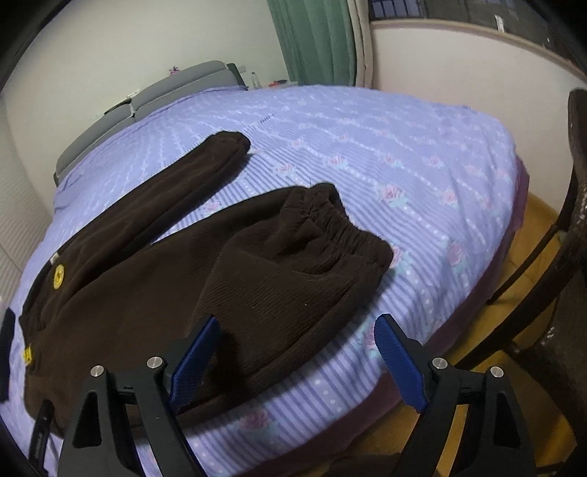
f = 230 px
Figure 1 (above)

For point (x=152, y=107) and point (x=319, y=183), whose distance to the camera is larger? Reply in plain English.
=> point (x=152, y=107)
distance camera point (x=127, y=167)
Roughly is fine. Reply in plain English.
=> I'd say 519 mm.
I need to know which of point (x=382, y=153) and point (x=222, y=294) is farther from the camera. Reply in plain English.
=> Point (x=382, y=153), it's more distant.
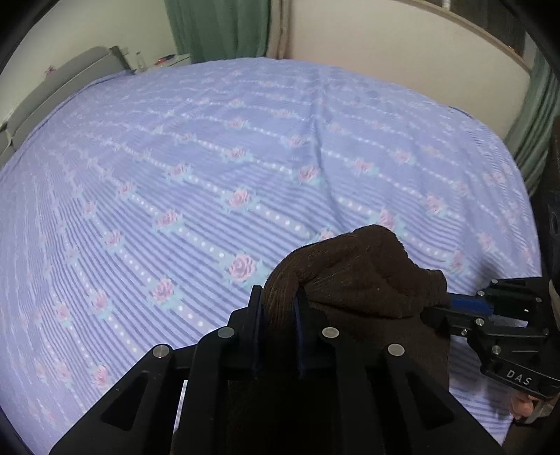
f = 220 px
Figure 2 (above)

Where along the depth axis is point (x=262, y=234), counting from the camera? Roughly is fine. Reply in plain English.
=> It's roughly 173 mm from the lens.
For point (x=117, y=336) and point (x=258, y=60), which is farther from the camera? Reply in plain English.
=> My answer is point (x=258, y=60).
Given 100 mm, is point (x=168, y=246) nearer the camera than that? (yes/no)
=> No
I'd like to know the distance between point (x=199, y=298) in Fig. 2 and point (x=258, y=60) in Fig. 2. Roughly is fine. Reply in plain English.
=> Looks like 687 mm.
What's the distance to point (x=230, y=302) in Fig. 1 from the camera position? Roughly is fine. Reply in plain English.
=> It's 135 mm away.
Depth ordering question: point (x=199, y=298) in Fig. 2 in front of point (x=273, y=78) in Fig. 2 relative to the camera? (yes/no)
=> Yes
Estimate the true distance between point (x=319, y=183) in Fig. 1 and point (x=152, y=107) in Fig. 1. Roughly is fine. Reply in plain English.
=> 1950 mm or so.
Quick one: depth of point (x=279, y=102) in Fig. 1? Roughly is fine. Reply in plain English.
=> That's 568 mm.
